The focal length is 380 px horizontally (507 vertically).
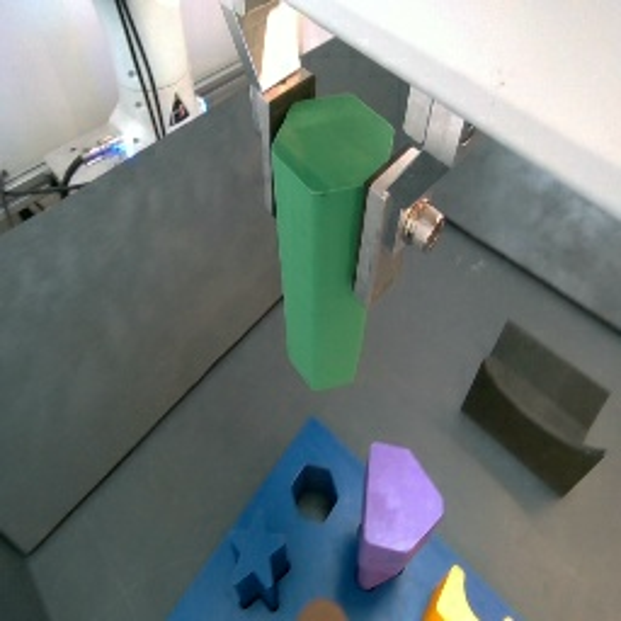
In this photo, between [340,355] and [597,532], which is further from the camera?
[597,532]

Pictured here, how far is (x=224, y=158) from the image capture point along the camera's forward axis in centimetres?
49.0

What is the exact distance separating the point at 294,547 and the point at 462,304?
352mm

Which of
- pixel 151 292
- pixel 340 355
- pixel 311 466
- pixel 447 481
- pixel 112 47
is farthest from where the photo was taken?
pixel 112 47

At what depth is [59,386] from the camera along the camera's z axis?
383 mm

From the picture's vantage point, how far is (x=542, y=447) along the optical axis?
39.0 centimetres

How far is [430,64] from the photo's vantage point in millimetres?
73

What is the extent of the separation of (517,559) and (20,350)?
20.03 inches

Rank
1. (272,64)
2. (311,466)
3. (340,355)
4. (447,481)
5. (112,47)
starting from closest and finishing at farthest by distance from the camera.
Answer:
1. (272,64)
2. (340,355)
3. (311,466)
4. (447,481)
5. (112,47)

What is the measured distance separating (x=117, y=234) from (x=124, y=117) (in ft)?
0.771

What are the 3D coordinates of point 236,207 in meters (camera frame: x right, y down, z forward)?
(-0.087, -0.104, 0.498)

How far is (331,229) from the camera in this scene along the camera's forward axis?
0.418ft

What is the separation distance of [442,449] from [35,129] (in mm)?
795

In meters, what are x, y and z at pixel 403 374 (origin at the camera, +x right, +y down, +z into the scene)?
(0.127, 0.058, 0.478)

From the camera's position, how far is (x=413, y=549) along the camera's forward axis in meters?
0.241

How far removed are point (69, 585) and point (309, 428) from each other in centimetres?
25.4

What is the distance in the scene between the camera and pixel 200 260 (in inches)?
18.49

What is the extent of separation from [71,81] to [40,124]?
84 mm

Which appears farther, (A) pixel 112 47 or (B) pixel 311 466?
(A) pixel 112 47

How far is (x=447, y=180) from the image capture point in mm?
622

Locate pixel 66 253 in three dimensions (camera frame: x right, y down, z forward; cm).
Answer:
(-24.4, -4.6, 38.9)

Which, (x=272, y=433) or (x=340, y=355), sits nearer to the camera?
(x=340, y=355)

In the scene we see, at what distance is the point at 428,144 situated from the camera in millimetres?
104
